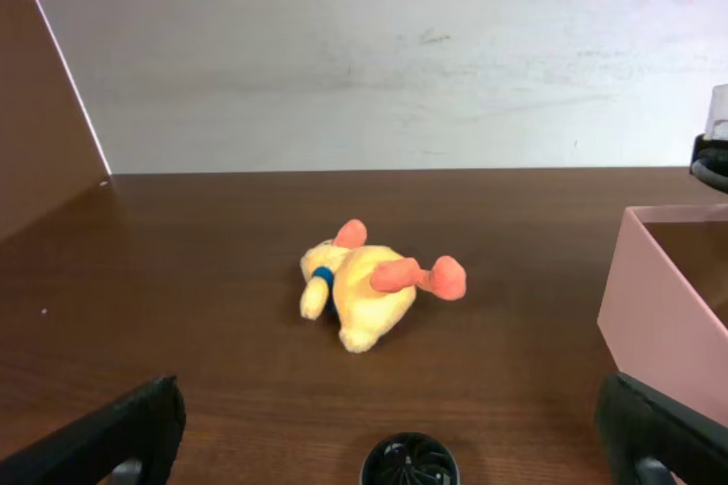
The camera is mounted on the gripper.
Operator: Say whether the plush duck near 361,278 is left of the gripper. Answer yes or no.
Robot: Yes.
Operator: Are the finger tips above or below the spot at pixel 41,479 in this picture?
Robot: Above.
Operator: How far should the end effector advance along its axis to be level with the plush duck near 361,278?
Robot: About 20.4 centimetres.
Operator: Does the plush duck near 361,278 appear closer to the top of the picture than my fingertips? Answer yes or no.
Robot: Yes.
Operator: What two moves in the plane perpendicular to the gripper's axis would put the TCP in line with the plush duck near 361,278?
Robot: Left by 2.2 centimetres / down by 9.0 centimetres.
